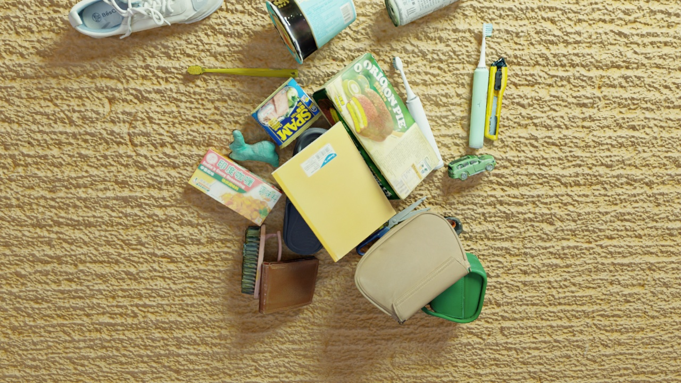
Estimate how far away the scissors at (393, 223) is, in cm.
93.4
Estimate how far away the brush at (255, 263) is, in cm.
93.5
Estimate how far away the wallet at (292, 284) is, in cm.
93.9
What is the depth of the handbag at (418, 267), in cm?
89.8
